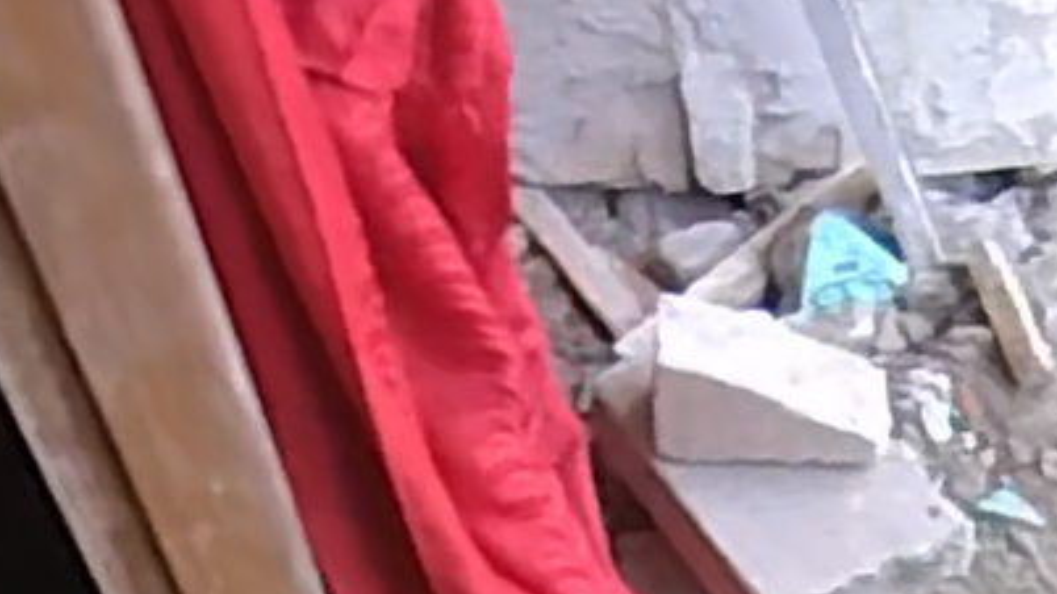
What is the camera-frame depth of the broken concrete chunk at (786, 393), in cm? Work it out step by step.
Opposite edges: (650, 385), (887, 387)
True size across the line of sight ≈ 20.6 cm
Apparent size = √((887 - 650)² + (387 - 385)²) = 237 px
Focal length ≈ 1750 px
Distance = focal length · true size / apparent size = 1750 · 20.6 / 237 = 152.1 cm
